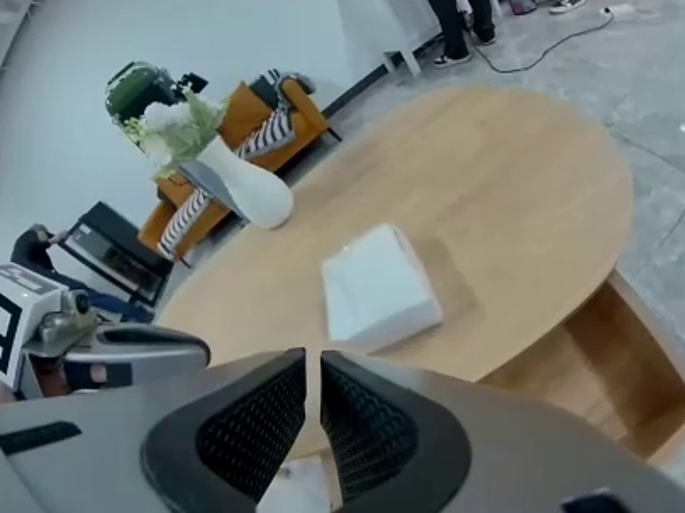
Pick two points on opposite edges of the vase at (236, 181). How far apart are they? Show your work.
Actual size ~ 19.9 cm
Endpoints: (199, 155), (287, 217)
Apparent size = sqrt((287 - 199)**2 + (217 - 155)**2) = 108 px
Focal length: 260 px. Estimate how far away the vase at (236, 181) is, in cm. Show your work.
Depth = focal length * actual size / apparent size = 260 * 19.9 / 108 = 47.9 cm
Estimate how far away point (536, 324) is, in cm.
15.1
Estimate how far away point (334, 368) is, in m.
0.089
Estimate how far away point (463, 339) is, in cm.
18.4
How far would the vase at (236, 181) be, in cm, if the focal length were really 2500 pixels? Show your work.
Depth = focal length * actual size / apparent size = 2500 * 19.9 / 108 = 460.6 cm
